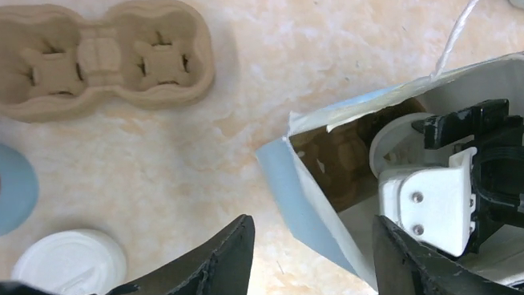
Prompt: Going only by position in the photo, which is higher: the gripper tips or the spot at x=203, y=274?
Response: The gripper tips

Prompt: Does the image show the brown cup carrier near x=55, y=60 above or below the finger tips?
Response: Above

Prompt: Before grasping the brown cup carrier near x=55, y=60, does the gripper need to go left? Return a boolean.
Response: True

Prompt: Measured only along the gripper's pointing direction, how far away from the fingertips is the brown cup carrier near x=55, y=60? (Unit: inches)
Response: 9.7

